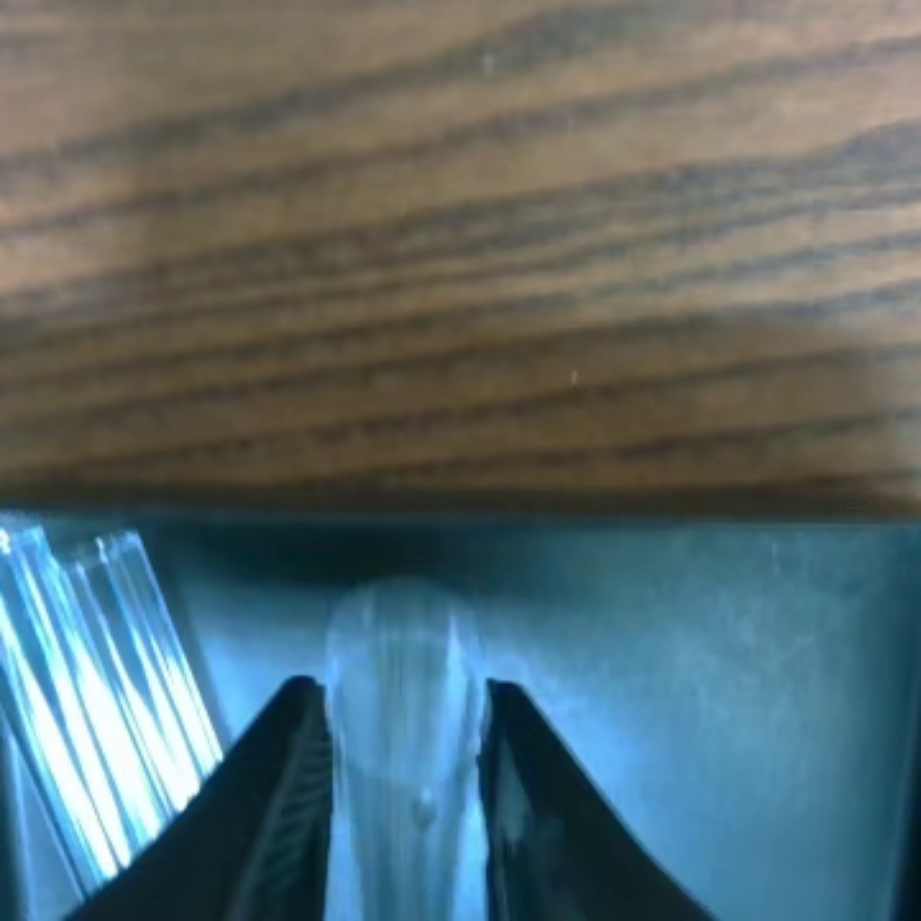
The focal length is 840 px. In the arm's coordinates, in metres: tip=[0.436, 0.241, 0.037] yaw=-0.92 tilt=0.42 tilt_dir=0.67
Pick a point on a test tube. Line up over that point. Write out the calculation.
Test tube: at (405, 651)
Where the gripper would land: (430, 587)
Offset right in the picture ~ -0.005 m
Offset up in the picture ~ -0.011 m
Picture right, in the arm's axes = (cos(yaw), sin(yaw)) = (cos(-0.92), sin(-0.92)) = (0.606, -0.796)
Picture up, in the arm's axes = (-sin(yaw), cos(yaw)) = (0.796, 0.606)
Move = offset right * picture right + offset up * picture up = -0.005 * (0.606, -0.796) + (-0.011) * (0.796, 0.606) = (-0.012, -0.003) m
Goal = tip + move = (0.436, 0.241) + (-0.012, -0.003) = (0.424, 0.238) m
Length of the move = sqrt((-0.012)**2 + (-0.003)**2) = 0.012 m
Lined up to begin with (within 0.02 m)? 0.012 < 0.02, so yes
